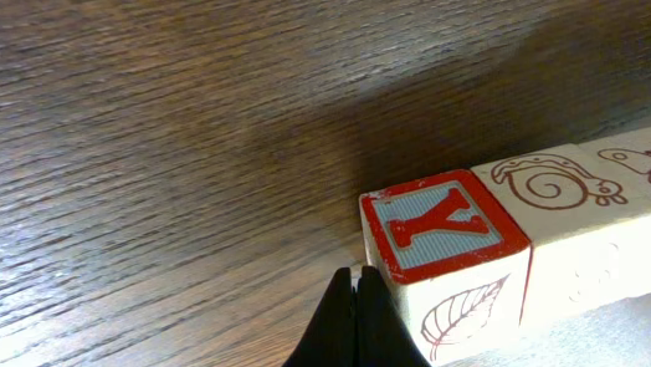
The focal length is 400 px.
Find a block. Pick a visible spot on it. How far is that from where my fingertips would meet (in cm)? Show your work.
Where the fingertips would meet: at (357, 288), depth ≈ 9.5 cm
Block: at (447, 243), depth ≈ 8.6 cm
Ahead = object depth − fingertip depth = 8.6 − 9.5 = -0.9 cm
Right of the fingertips ≈ 1.9 cm
Down from the fingertips ≈ -1.3 cm
Distance = √(ahead² + right² + down²) = √((-0.9)² + 1.9² + (-1.3)²) = 2.5 cm
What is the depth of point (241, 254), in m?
0.097
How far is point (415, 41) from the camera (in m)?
0.089
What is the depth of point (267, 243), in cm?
9.9
